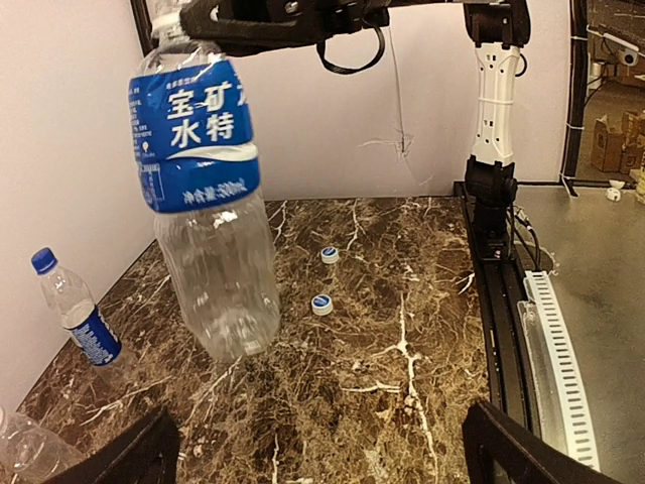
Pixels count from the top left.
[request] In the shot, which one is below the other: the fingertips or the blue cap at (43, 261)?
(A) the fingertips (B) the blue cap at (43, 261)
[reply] A
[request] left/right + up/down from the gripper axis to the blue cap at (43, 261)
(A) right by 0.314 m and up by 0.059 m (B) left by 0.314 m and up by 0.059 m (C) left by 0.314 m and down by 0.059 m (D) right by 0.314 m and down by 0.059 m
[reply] C
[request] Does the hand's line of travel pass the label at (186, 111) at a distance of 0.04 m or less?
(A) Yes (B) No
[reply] B
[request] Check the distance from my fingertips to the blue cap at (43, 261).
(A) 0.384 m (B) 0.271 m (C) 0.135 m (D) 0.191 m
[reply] A
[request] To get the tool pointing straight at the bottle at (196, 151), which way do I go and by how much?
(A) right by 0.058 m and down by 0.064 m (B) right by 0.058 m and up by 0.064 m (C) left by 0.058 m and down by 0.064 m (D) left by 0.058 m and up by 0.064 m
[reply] D
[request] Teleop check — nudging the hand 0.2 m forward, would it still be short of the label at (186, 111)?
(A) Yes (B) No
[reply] B
